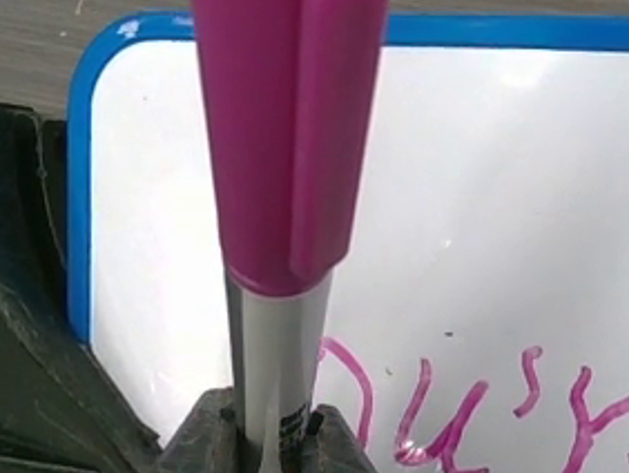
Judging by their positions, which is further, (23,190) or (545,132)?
(23,190)

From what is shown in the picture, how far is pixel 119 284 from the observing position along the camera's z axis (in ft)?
0.643

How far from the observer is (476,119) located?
0.547 ft

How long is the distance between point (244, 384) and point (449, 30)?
0.301 ft

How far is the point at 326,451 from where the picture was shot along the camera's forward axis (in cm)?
11.4

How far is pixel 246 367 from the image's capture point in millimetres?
97

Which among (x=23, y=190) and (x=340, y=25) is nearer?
(x=340, y=25)

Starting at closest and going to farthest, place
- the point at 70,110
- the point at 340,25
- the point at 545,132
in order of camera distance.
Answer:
the point at 340,25 → the point at 545,132 → the point at 70,110

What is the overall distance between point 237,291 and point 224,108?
25mm

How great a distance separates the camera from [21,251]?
0.196 m

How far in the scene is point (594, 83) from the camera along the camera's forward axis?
0.522 feet

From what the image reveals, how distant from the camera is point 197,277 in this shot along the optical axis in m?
0.189

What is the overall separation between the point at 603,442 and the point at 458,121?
66 millimetres

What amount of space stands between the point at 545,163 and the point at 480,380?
43mm

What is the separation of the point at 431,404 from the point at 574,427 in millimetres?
28

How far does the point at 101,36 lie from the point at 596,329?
0.119 m

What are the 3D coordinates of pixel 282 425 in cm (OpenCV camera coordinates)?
(-0.4, 2.5, 11.2)

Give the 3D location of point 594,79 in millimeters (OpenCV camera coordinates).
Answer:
(49, -28, 159)

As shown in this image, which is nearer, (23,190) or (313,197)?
(313,197)

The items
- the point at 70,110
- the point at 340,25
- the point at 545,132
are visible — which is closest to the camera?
the point at 340,25

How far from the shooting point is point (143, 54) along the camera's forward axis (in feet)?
0.620

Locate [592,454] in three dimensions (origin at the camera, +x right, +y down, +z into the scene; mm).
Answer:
(53, 41, 164)

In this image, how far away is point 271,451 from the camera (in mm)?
120
